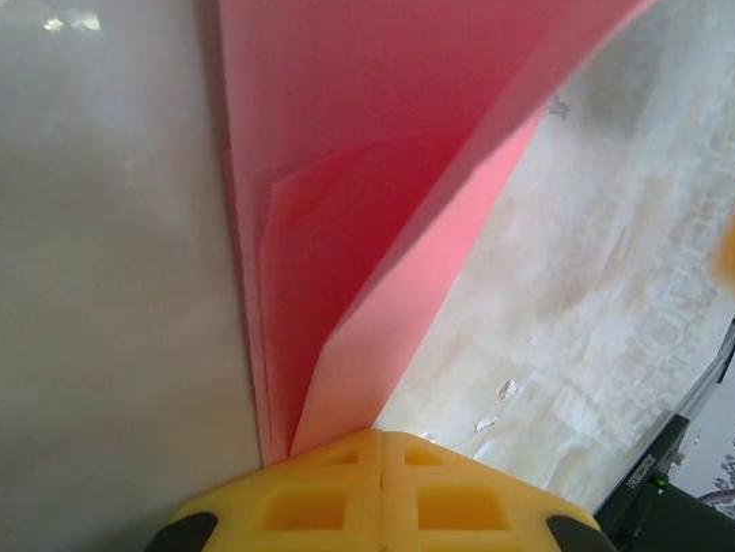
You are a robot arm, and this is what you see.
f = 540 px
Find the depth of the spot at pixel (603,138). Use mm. about 120 mm
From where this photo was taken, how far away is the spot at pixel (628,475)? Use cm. about 34.5 cm
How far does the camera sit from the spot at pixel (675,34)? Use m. about 0.128 m
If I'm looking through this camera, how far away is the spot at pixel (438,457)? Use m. about 0.080 m
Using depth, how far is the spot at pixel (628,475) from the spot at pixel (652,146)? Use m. about 0.274 m
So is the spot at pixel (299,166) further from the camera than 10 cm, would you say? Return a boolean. false
